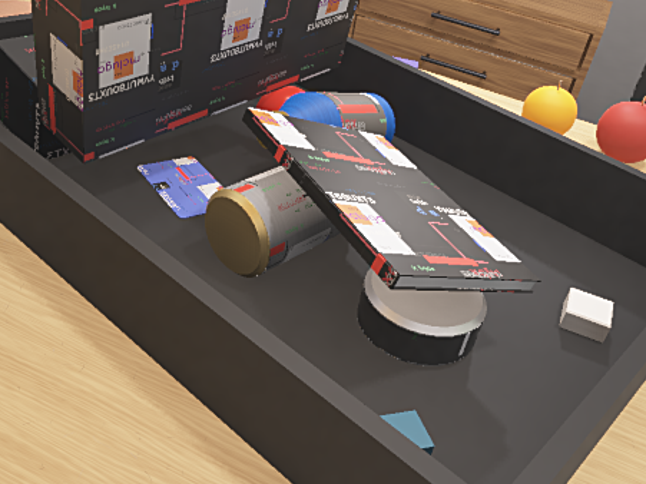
Of the block at <586, 315> and pixel <86, 383>, the one in front from the camera's view is pixel <86, 383>.
The camera is separated from pixel <477, 255> by 453mm.
The camera sees the can at <264, 222> at a depth of 473mm.
Relative to the camera, pixel <456, 171> sits at a depth of 701mm.
Relative to the camera, pixel <136, 202> sits at a depth of 568mm.
